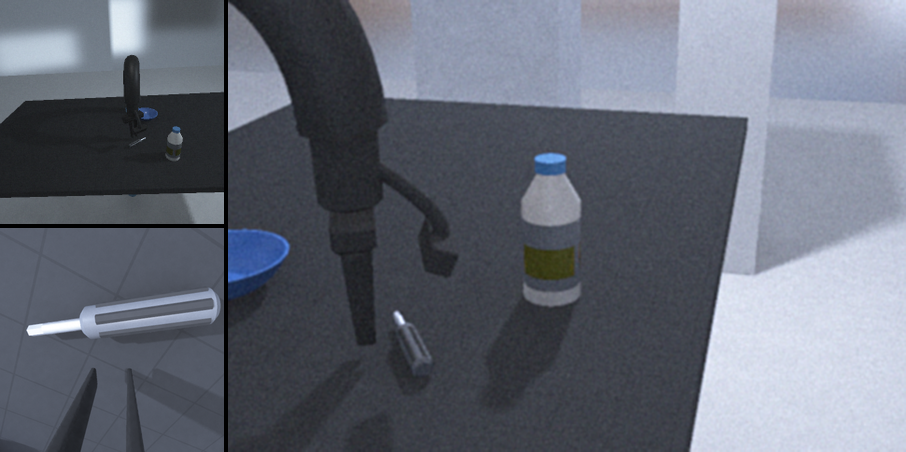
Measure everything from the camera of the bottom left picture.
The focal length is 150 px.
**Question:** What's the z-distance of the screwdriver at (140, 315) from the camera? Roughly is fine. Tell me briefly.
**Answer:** Approximately 0.07m.

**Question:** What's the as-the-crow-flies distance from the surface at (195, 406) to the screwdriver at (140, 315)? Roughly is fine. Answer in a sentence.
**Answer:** My estimate is 0.10m.

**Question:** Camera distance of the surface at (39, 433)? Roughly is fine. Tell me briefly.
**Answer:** Somewhere near 0.16m.

